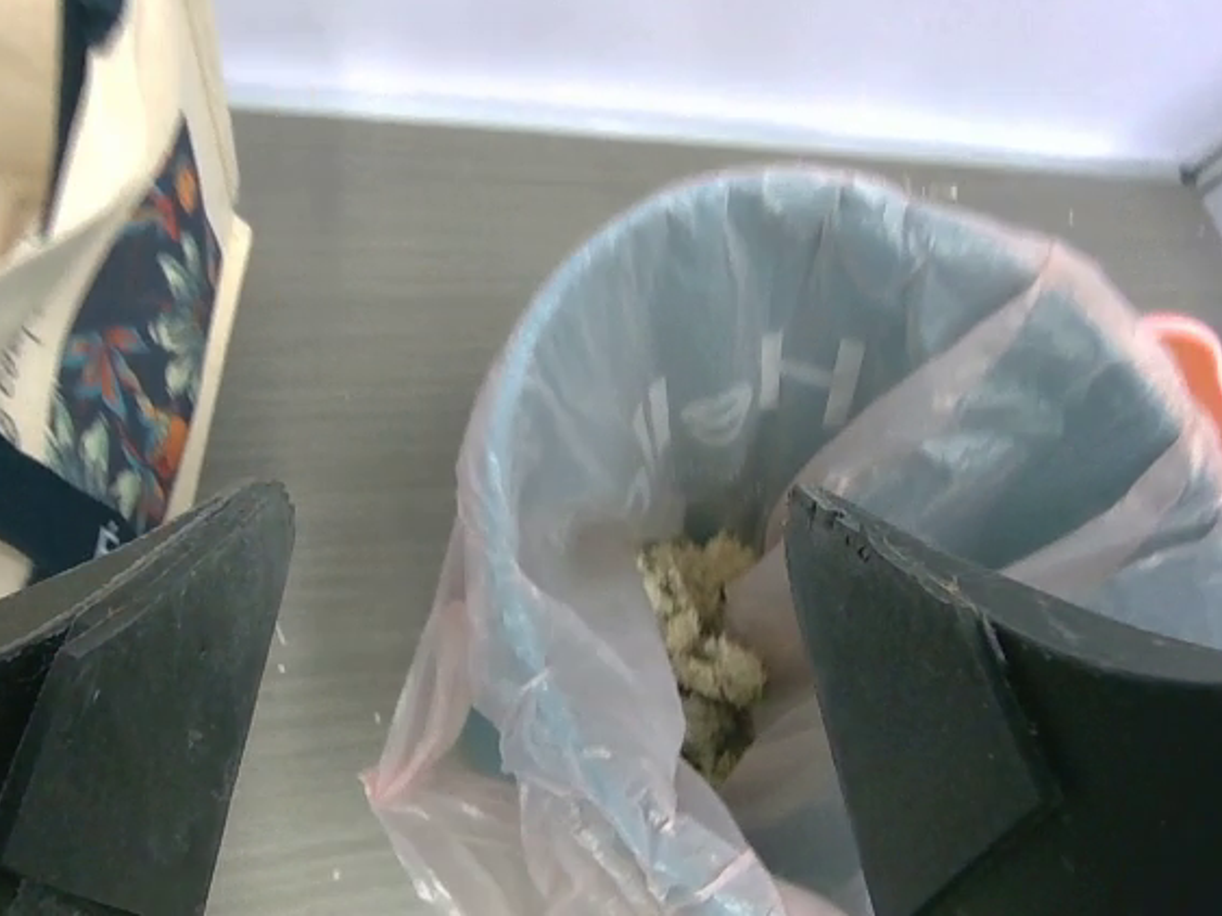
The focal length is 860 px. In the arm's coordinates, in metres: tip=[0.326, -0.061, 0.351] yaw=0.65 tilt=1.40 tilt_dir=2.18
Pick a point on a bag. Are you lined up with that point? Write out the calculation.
Bag: at (773, 331)
Going straight down, the gripper lands at: (479, 601)
Error right in the image ~ 0.128 m
Error up in the image ~ 0.140 m
Image right, in the arm's axes = (cos(yaw), sin(yaw)) = (cos(0.65), sin(0.65)) = (0.796, 0.605)
Image up, in the arm's axes = (-sin(yaw), cos(yaw)) = (-0.605, 0.796)
Move = error right * image right + error up * image up = 0.128 * (0.796, 0.605) + 0.140 * (-0.605, 0.796) = (0.017, 0.189) m
Target = tip + move = (0.326, -0.061) + (0.017, 0.189) = (0.343, 0.128) m
Length of the move = sqrt(0.017**2 + 0.189**2) = 0.190 m
Lined up (within 0.02 m)? 0.190 >= 0.02, so no
